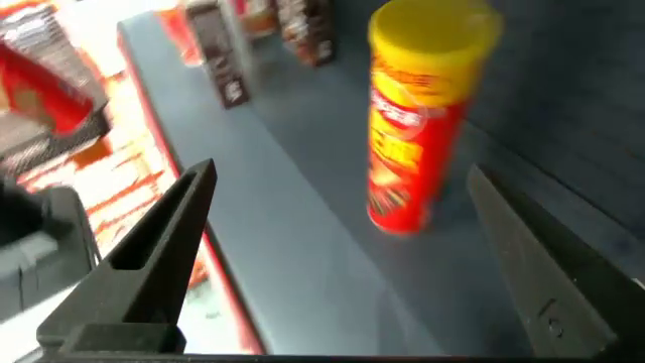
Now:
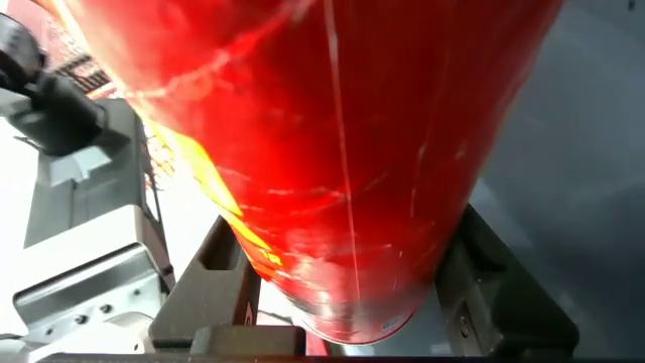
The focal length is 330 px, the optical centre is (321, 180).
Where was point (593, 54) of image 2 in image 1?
hidden
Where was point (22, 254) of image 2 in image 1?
out of view
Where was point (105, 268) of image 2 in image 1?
hidden
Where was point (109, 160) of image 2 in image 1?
[56, 246]
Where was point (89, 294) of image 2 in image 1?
out of view
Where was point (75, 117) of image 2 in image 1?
[21, 210]
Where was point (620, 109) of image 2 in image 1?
hidden
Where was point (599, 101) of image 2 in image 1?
hidden
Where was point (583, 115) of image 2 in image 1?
hidden
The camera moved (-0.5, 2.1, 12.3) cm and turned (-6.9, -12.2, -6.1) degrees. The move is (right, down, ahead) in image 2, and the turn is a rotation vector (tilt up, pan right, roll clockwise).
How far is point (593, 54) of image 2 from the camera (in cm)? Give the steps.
In image 1: hidden, so can't triangulate
Depth ≈ 26.4 cm
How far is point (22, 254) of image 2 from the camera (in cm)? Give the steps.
In image 1: out of view, so can't triangulate
Depth ≈ 35.4 cm
